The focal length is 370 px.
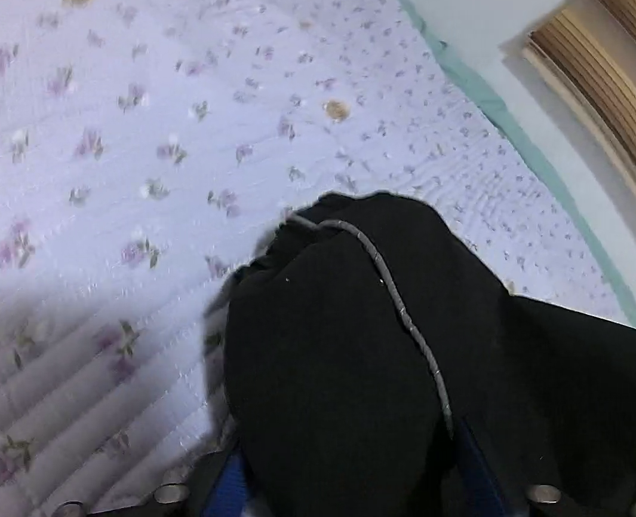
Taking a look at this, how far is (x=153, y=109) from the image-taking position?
0.178 metres

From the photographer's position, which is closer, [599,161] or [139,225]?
[139,225]

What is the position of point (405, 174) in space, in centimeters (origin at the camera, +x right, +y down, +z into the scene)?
(7.5, -7.6, 31.6)

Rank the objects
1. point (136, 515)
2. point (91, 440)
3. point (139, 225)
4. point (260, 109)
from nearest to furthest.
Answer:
point (136, 515) < point (91, 440) < point (139, 225) < point (260, 109)

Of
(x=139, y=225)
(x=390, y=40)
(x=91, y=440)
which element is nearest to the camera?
(x=91, y=440)

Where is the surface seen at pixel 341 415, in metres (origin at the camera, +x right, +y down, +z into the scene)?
(0.006, 0.046, 0.103)

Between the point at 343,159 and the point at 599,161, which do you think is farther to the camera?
the point at 599,161

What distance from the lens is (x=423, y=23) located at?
656 mm

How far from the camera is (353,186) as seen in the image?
24.8cm

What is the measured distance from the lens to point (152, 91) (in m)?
0.186

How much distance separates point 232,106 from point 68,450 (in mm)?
210

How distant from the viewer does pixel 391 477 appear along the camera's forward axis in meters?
0.091

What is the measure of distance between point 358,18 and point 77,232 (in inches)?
22.14

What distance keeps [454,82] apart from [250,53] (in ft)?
1.523

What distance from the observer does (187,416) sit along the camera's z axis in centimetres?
11.1

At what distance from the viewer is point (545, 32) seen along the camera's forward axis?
0.545 m

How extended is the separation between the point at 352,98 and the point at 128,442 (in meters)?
0.350

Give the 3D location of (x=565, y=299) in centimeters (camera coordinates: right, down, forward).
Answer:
(32.9, 4.4, 41.1)

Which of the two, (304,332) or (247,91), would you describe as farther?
(247,91)

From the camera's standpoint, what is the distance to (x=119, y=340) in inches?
4.45

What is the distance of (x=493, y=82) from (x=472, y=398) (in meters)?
0.771

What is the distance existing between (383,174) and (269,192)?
126mm

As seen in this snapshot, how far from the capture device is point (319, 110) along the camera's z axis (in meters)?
0.293
